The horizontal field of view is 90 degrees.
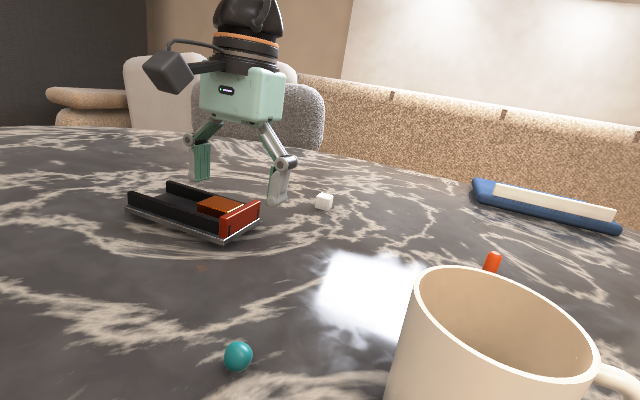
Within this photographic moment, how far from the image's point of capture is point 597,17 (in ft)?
5.522

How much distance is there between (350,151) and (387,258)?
70.20 inches

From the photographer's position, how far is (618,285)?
17.41 inches

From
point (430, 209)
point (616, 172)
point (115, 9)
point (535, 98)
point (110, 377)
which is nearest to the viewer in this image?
point (110, 377)

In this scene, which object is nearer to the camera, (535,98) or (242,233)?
(242,233)

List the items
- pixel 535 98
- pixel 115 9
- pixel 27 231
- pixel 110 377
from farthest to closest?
pixel 115 9, pixel 535 98, pixel 27 231, pixel 110 377

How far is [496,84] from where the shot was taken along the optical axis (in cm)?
191.8

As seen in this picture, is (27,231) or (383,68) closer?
(27,231)

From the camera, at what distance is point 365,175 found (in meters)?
0.798

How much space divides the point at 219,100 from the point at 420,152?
6.016 feet

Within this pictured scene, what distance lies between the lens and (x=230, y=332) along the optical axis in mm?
255

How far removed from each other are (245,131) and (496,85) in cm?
149.8

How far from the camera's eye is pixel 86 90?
1.849 meters

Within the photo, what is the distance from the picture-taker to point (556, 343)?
183 millimetres

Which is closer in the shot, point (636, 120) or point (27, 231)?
point (27, 231)

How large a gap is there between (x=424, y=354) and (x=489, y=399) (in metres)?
0.032

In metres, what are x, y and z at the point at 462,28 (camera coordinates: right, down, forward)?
(0.843, -1.015, 1.903)

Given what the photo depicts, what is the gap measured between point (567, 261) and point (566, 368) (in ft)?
1.327

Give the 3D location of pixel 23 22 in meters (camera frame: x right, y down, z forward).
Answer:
(-1.635, -0.979, 1.774)

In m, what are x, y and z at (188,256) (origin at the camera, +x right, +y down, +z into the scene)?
(-0.141, 0.061, 0.346)

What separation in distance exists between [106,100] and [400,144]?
1.763m

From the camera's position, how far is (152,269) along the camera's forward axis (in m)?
0.315

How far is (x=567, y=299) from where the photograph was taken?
1.264 ft
